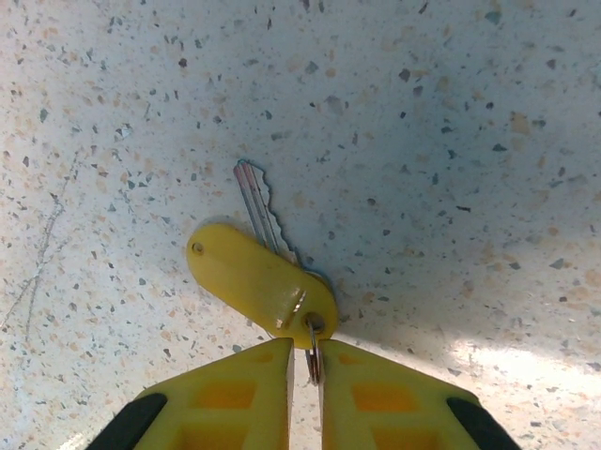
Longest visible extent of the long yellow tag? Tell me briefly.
Roughly 1.9 inches.
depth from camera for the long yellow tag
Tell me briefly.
It's about 3.9 inches away.
